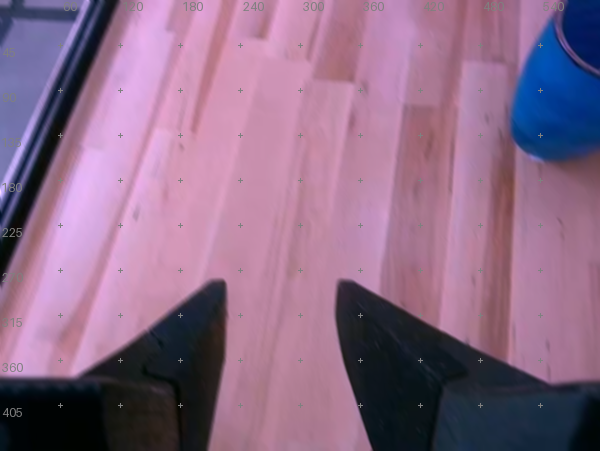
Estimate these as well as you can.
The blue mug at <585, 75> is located 9.2 inches from the end effector's fingertips.
